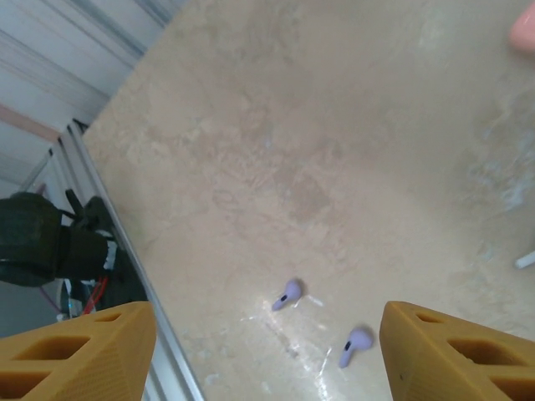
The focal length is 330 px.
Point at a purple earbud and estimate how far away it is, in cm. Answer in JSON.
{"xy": [292, 291], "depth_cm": 28.5}
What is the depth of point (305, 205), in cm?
31.1
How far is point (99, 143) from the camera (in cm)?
53.6
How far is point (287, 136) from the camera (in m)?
0.346
